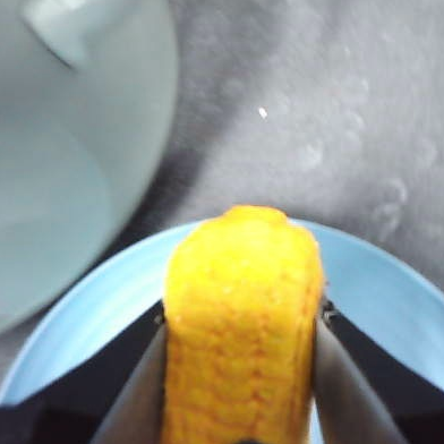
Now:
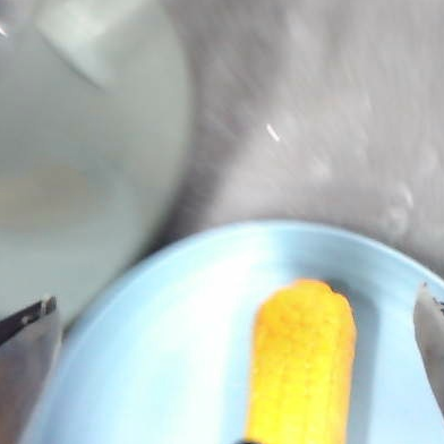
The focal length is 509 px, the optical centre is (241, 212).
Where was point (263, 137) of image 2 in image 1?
[253, 117]
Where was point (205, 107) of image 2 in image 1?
[192, 80]
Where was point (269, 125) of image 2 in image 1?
[259, 104]
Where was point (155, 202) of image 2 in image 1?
[134, 183]
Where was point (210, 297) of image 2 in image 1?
hidden
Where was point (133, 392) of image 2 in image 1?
hidden
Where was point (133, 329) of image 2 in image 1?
[105, 316]
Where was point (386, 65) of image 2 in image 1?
[388, 47]
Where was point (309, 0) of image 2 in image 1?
out of view
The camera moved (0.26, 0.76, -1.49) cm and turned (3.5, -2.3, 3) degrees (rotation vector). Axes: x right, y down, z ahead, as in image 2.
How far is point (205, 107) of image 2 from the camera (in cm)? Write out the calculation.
Match in image 1: (192, 80)
Lens distortion: small
With the camera's turn undone = (192, 80) rotated by (-3.5, 2.3, -3) degrees = (207, 115)
Parallax in y = 115 − 107 = 8 px, too small to triangulate
Depth ≈ 29.8 cm
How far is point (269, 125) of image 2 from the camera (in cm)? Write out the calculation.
Match in image 1: (259, 104)
Lens distortion: small
With the camera's turn undone = (259, 104) rotated by (-3.5, 2.3, -3) degrees = (274, 135)
Parallax in y = 135 − 125 = 10 px
Pixels from centre = 135 − 212 = -77 px
Depth = (focal length × move down − pixels from centre × move ahead) ÷ parallax = (509 × 0.76 − (-77) × (-1.49)) ÷ 10 = (386.84 − 114.73) ÷ 10 = 272.11 ÷ 10 = 27.2 cm
